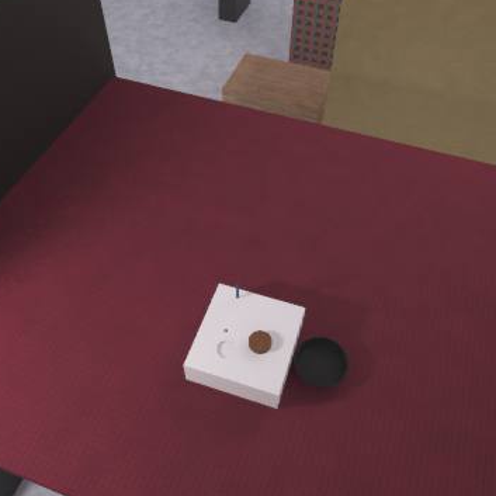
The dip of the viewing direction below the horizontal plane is 52°.
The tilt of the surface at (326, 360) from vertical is 90°.
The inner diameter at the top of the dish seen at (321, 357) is 9.8 cm.
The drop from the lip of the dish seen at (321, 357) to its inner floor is 1.7 cm.
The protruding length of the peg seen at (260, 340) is 1.0 cm.
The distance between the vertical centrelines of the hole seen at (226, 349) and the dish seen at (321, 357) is 17.9 cm.
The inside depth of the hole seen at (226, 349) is 0.4 cm.
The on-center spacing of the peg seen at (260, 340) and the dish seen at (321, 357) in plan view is 11.9 cm.
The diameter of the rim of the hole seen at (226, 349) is 3.5 cm.
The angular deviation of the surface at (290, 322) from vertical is 90°.
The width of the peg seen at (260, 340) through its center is 4.3 cm.
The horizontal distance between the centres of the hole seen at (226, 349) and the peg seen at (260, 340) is 6.3 cm.
